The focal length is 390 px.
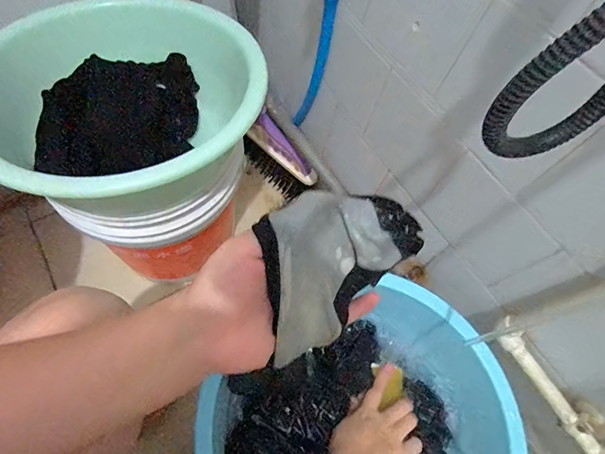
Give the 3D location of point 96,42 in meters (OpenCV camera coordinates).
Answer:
(-0.303, -0.270, 0.544)

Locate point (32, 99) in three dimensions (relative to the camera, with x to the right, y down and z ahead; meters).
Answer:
(-0.374, -0.176, 0.506)

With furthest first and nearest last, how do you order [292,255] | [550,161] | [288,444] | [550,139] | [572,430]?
[572,430] > [288,444] > [550,161] > [550,139] > [292,255]

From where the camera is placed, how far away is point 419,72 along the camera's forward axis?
508mm

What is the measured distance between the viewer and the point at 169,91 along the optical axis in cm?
57.8

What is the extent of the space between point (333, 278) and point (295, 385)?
291 mm

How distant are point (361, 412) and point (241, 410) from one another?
154 mm

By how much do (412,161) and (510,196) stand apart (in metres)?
0.163

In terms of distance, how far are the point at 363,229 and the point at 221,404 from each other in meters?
0.305

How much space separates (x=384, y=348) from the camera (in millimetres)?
555

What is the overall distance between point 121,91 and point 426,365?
0.574 meters

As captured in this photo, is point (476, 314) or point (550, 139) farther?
point (476, 314)

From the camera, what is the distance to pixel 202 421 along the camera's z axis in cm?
39.7

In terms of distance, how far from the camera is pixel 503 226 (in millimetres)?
496

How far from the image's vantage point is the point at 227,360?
0.237 meters

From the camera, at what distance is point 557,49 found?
200mm

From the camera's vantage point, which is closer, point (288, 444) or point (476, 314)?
point (288, 444)

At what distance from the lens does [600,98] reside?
0.821 feet

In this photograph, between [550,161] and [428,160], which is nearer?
[550,161]

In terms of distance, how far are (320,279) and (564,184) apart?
29.9cm

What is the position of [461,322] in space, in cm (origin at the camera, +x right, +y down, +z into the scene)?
(19.1, 11.5, 48.4)

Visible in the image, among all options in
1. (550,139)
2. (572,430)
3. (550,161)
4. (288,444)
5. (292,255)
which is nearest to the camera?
(292,255)

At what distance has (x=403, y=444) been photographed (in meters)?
0.483
